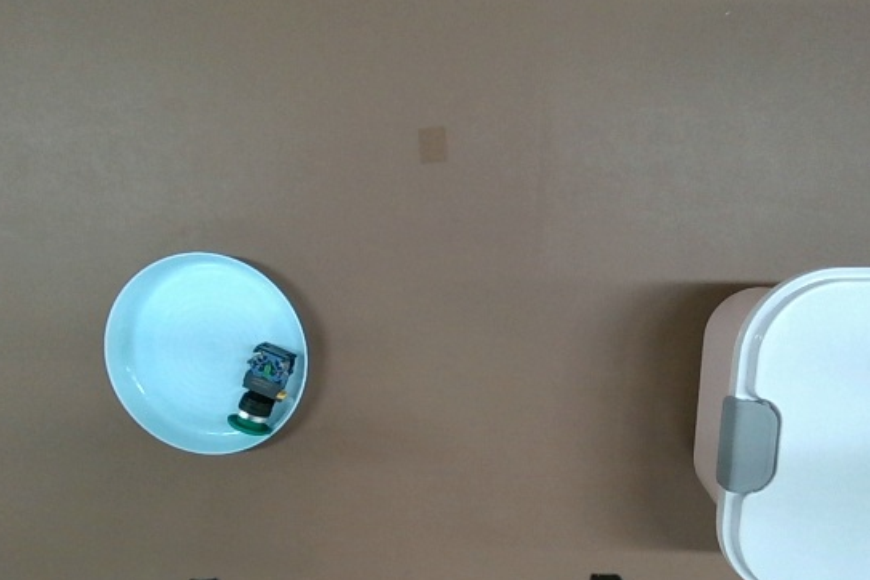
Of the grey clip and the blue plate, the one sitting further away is the blue plate.
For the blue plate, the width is 189 mm.
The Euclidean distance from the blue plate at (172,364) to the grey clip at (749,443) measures 492 mm.
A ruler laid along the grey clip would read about 66 mm.
